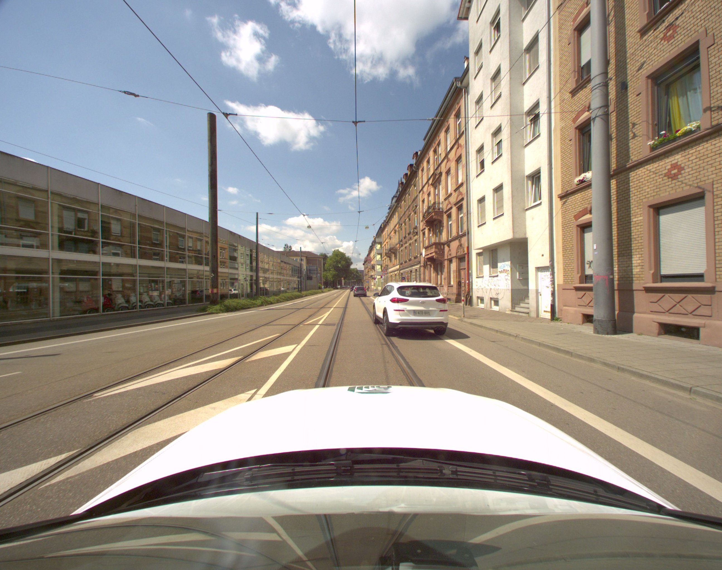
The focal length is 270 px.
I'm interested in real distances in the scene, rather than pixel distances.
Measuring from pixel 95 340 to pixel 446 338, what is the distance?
10.5 m

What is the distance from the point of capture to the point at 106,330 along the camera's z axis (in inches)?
411

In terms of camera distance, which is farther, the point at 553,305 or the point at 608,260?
the point at 553,305

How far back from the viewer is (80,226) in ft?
65.0

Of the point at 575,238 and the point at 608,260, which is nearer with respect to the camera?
the point at 608,260

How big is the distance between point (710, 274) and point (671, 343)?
163 centimetres

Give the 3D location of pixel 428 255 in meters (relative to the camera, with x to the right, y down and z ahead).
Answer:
(5.60, -2.47, 24.14)

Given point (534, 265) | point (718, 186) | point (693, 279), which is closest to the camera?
point (718, 186)

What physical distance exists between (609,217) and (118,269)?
23701 mm

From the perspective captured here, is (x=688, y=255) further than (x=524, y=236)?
No

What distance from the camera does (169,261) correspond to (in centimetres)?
2064

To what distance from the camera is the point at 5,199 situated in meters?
13.2

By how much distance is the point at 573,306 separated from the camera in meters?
9.39

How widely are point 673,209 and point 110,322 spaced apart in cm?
1981

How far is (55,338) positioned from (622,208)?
18.1 metres

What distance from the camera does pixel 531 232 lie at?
11549 millimetres

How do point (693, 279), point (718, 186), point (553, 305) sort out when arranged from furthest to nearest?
point (553, 305)
point (693, 279)
point (718, 186)

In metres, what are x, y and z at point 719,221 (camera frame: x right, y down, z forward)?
(7.37, -1.26, 5.63)

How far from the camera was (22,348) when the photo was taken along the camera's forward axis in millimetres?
7251

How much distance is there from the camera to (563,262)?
9.81m

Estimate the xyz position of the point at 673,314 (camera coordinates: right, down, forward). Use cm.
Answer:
(738, 74, 648)

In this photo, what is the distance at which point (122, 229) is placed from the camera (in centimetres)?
1973

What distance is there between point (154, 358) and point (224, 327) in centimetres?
446
